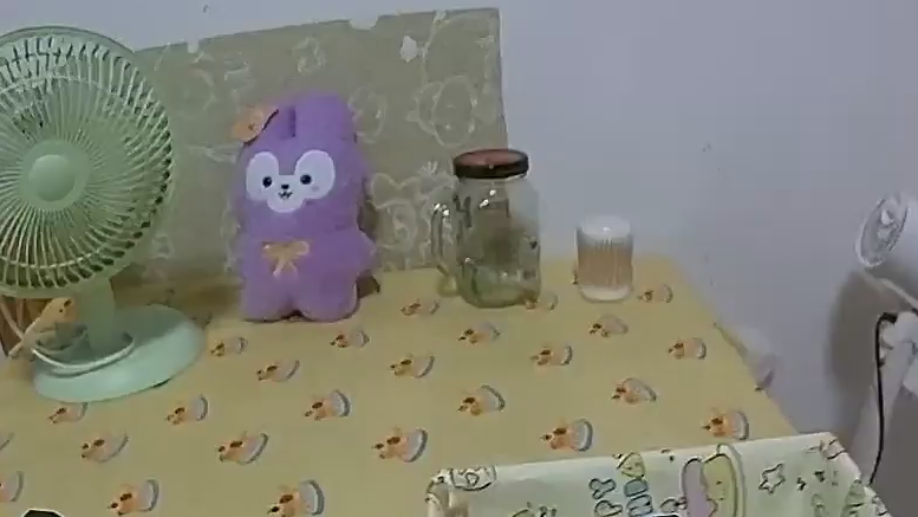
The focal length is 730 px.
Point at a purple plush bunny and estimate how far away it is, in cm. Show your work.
Position in the image: (307, 252)
Endpoints: (296, 96), (309, 319)
Size in the image = sqrt((309 - 296)**2 + (319 - 96)**2) = 223 px
Physical size ~ 23.2 cm
Distance from the camera = focal length * physical size / size in the image = 730 * 23.2 / 223 = 75.9 cm
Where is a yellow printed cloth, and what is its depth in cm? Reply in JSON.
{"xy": [294, 450], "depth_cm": 52.2}
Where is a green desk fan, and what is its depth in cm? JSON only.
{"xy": [45, 140], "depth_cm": 50.2}
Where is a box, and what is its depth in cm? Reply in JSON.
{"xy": [786, 514], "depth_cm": 30.0}
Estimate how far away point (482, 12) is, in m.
0.70
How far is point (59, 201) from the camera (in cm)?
51.4
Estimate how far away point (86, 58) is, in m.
0.50
